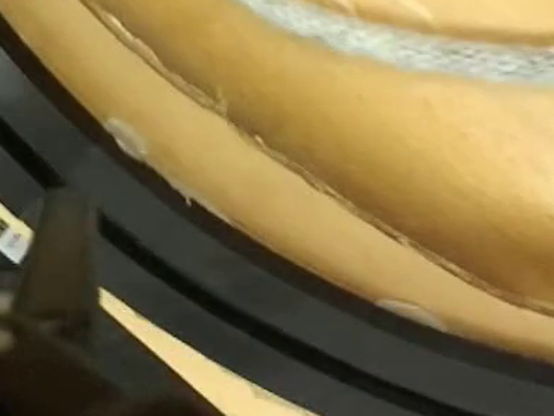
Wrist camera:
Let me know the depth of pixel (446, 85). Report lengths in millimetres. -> 505 millimetres
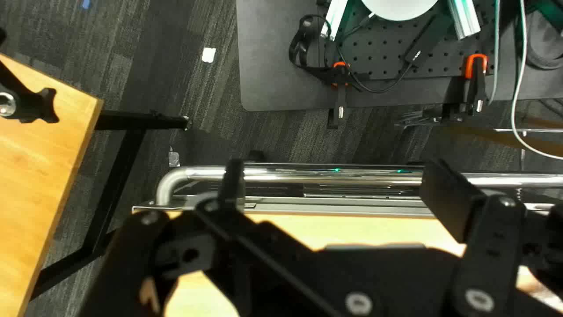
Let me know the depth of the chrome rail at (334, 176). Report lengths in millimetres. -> 515 millimetres
